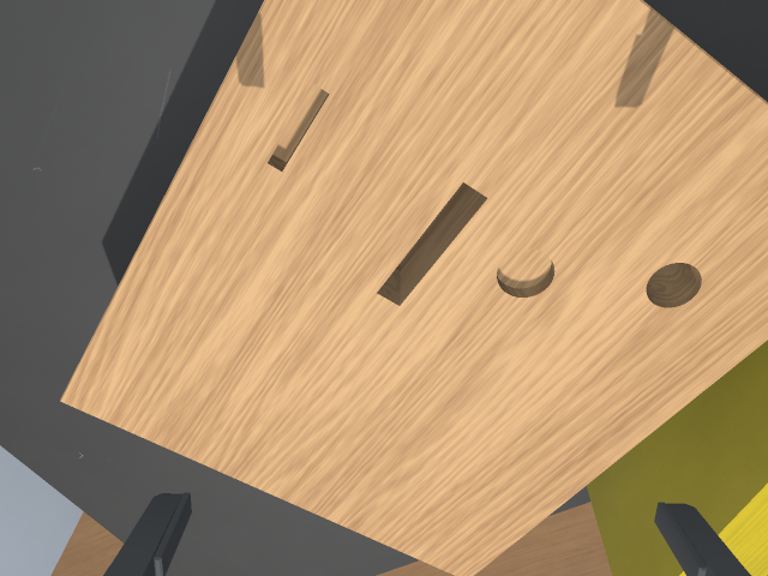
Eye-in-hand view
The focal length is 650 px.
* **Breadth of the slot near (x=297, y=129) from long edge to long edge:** 0.5 centimeters
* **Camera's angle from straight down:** 33 degrees
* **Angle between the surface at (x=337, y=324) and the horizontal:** 0 degrees
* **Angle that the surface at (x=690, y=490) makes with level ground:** 90 degrees
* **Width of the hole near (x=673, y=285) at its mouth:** 1.6 centimeters
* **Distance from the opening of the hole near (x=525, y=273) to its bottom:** 0.5 centimeters
